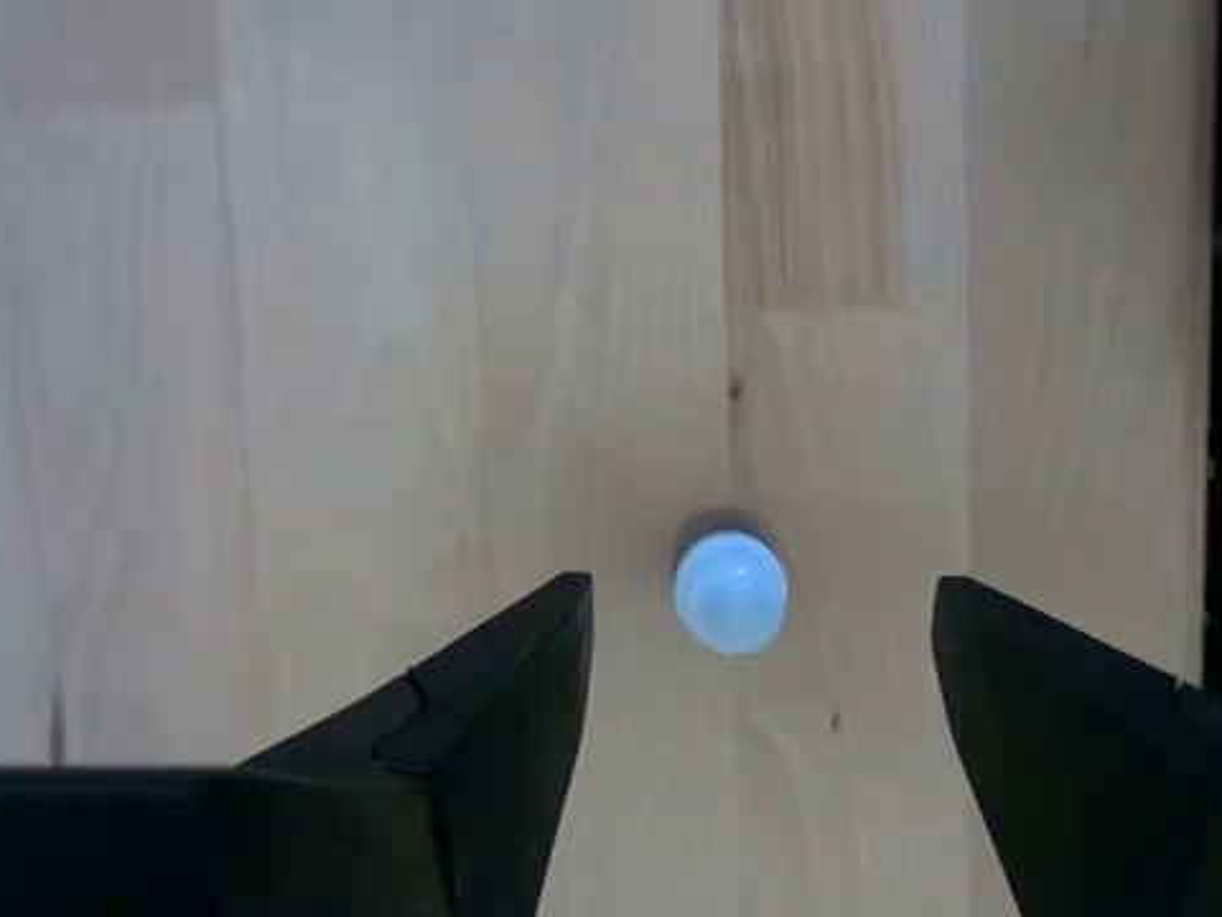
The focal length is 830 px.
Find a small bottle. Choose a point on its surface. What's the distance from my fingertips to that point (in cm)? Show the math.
Where the fingertips would meet: pixel (761, 611), depth ≈ 11.0 cm
Small bottle: pixel (731, 587), depth ≈ 12.5 cm
Forward = object depth - fingertip depth = 12.5 - 11.0 = 1.5 cm
Right of the fingertips ≈ -0.3 cm
Down from the fingertips ≈ -0.1 cm
Distance = √(forward² + right² + down²) = √(1.5² + (-0.3)² + (-0.1)²) = 1.5 cm
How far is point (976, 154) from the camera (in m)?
0.16
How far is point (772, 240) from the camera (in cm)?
15.7
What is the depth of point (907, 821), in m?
0.17
